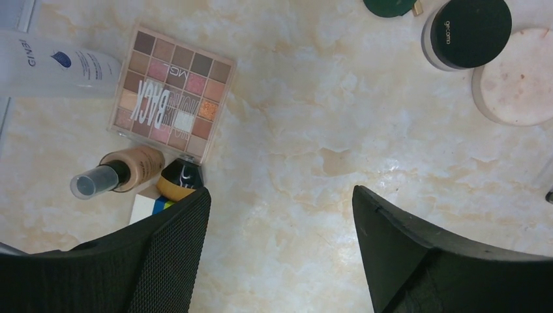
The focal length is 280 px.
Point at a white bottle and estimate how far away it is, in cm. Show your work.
Pixel: (49, 68)
Edge pixels: (59, 96), (60, 42)
Size in the image = √((60 - 59)² + (96 - 42)²) = 54 px
True size ≈ 3.9 cm
Depth = focal length · true size / size in the image = 280 · 3.9 / 54 = 20.2 cm
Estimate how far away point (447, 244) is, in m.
0.073
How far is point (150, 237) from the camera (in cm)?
8.2
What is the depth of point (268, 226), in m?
0.302
